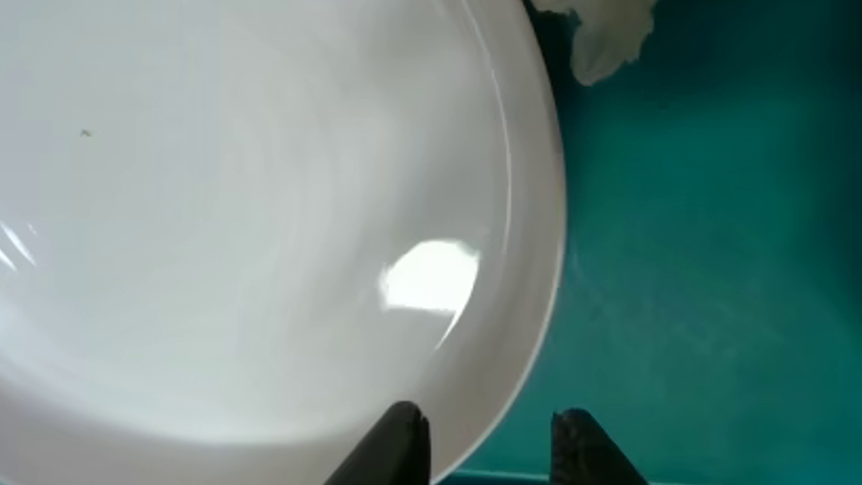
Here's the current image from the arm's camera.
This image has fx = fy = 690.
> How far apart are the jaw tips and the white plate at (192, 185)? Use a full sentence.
The white plate at (192, 185) is located 90 millimeters from the end effector's fingertips.
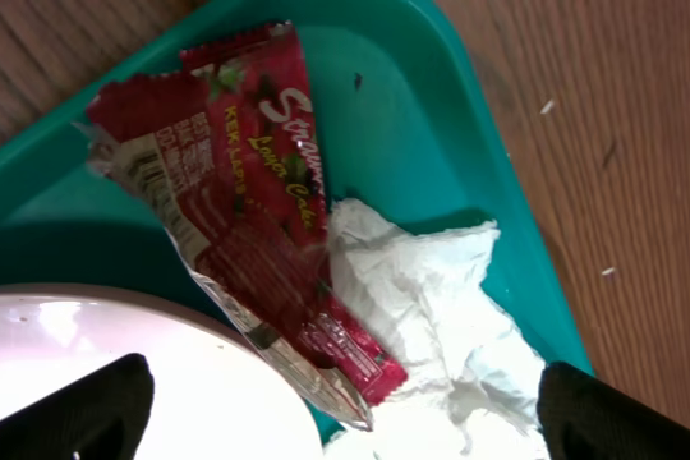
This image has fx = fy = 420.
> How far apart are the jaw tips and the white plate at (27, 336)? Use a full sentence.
The white plate is located 105 millimeters from the end effector's fingertips.
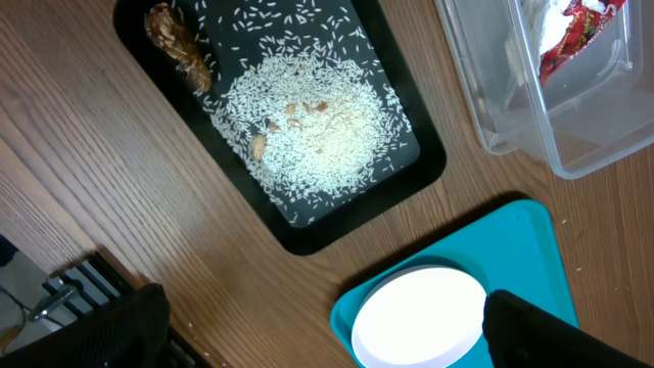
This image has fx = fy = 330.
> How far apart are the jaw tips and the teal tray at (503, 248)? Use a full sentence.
The teal tray at (503, 248) is located 410 millimeters from the end effector's fingertips.
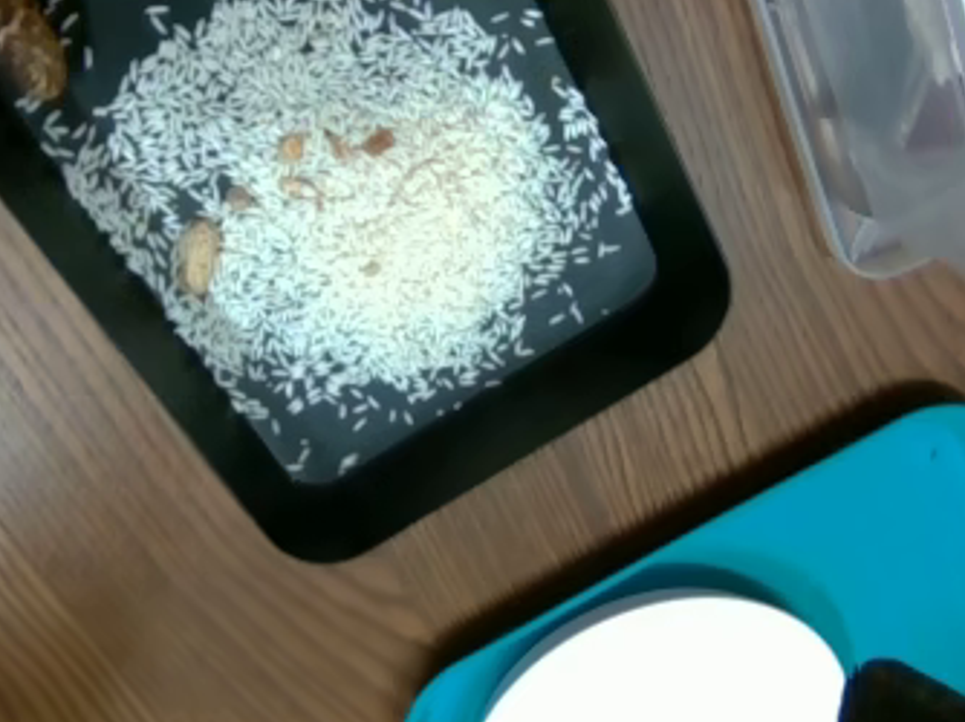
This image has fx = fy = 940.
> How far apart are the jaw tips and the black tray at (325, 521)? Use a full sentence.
The black tray is located 279 millimeters from the end effector's fingertips.
